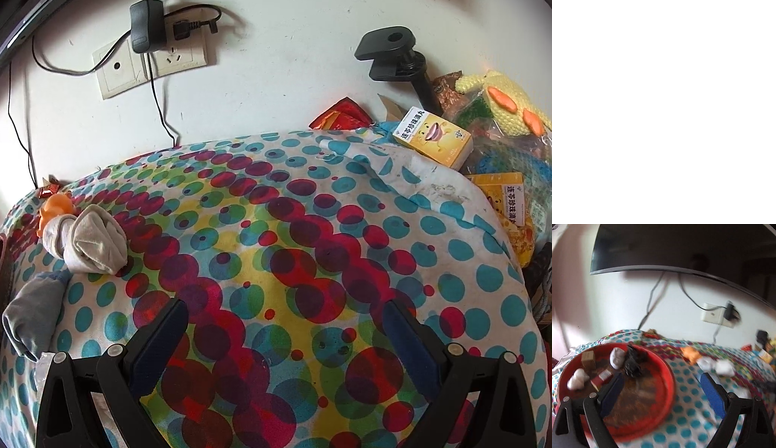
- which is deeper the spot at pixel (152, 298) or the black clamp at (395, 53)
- Farther: the black clamp at (395, 53)
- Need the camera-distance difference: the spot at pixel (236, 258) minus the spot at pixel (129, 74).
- Around -5.7 centimeters, I think.
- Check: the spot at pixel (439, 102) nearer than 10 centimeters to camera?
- No.
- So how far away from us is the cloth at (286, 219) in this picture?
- 19.1 centimeters or so.
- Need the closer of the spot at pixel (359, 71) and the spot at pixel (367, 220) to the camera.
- The spot at pixel (367, 220).
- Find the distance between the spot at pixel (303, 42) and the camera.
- Looks like 23.6 centimeters.
